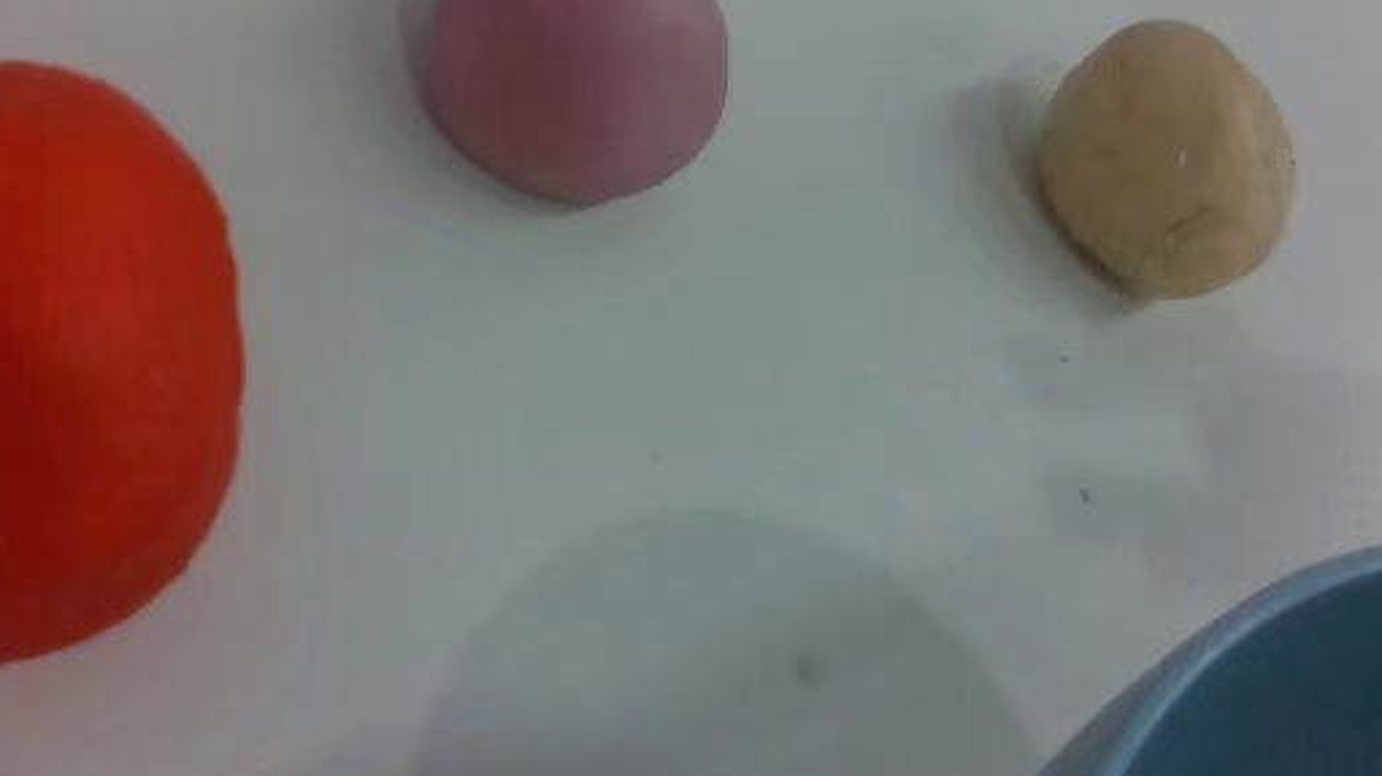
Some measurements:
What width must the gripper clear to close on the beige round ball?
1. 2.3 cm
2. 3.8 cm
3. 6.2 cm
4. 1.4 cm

3

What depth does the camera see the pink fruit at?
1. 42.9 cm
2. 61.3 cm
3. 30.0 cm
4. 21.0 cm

3

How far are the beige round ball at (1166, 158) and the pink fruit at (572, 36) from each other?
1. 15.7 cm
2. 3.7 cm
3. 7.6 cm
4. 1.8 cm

1

